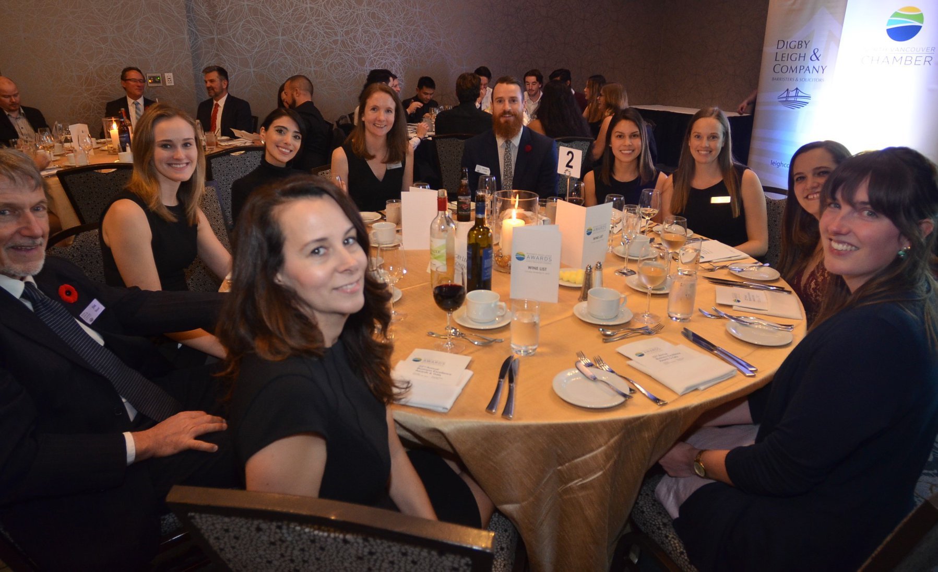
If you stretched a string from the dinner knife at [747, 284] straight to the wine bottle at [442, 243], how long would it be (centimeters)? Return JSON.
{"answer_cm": 75}

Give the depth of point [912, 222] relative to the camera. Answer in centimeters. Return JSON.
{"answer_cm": 107}

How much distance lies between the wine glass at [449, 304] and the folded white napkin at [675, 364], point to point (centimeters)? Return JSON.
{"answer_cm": 44}

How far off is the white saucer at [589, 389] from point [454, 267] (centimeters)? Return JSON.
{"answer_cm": 51}

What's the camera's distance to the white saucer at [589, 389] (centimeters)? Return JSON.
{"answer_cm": 116}

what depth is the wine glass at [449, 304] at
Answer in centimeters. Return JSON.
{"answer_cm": 130}

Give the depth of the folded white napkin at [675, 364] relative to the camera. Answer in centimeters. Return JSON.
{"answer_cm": 123}

